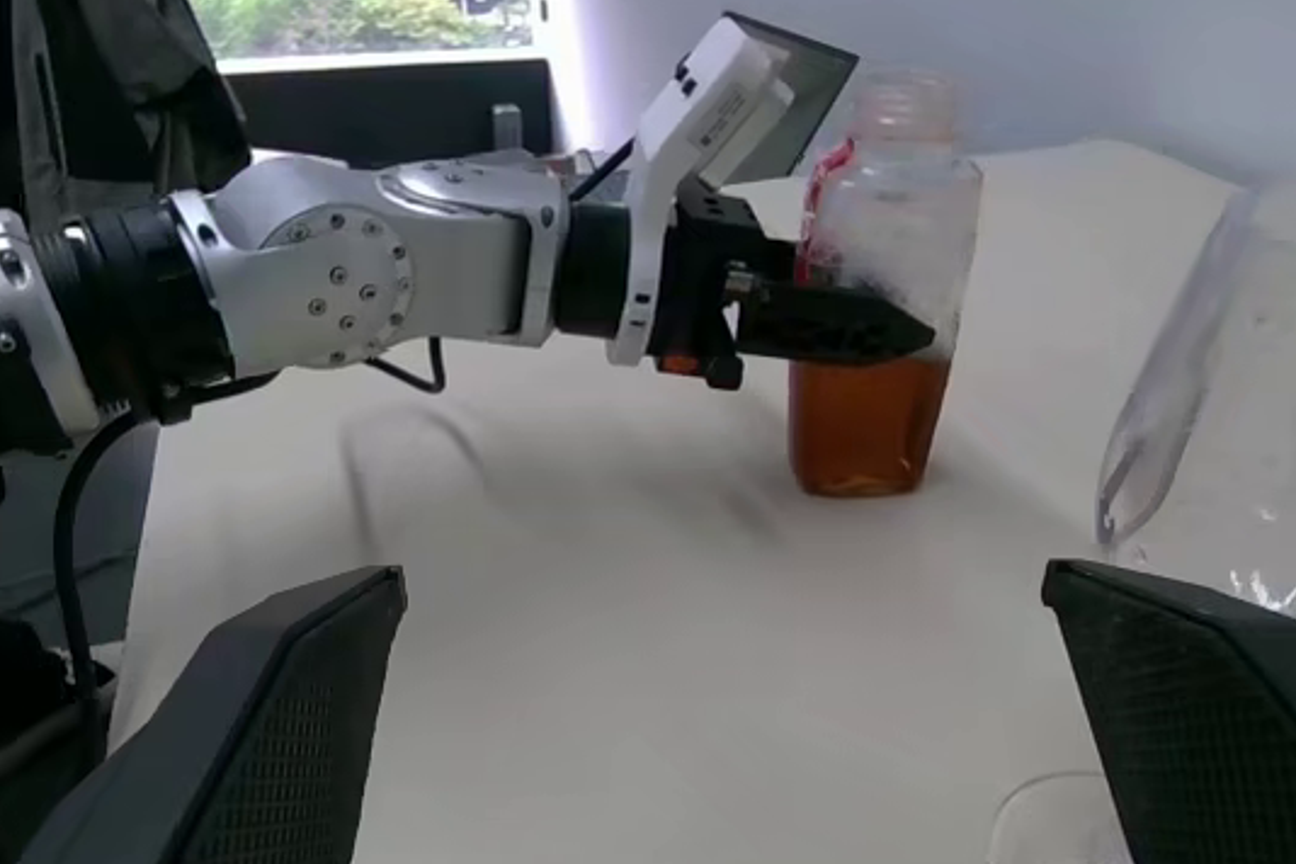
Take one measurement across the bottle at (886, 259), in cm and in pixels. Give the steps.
Actual size ≈ 16.5 cm
Endpoints: (860, 497), (907, 72)
Size in pixels = √((907 − 860)² + (497 − 72)²) = 428 px
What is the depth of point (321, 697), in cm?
7.8
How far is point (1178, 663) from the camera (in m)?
0.08
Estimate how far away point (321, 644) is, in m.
0.08
